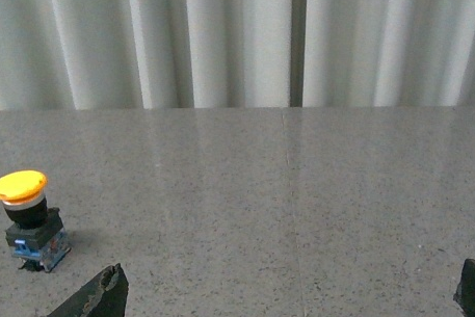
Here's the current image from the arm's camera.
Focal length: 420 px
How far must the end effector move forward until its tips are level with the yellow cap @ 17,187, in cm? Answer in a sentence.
To be level with the yellow cap @ 17,187, the gripper must still advance 19 cm.
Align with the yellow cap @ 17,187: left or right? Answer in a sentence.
Compared with the jaws, the yellow cap @ 17,187 is off to the left.
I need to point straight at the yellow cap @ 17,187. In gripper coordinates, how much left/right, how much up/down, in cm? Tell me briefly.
Shift 18 cm left and 9 cm down.
